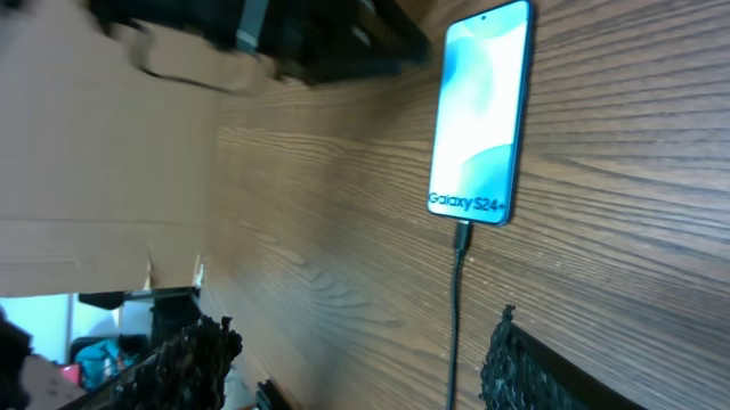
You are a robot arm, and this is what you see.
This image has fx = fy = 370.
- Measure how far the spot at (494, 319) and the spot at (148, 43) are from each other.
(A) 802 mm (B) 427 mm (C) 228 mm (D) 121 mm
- (A) 802 mm
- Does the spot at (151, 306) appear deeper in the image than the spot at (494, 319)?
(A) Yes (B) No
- (A) Yes
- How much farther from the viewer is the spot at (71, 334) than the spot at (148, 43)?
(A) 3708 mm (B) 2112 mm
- (B) 2112 mm
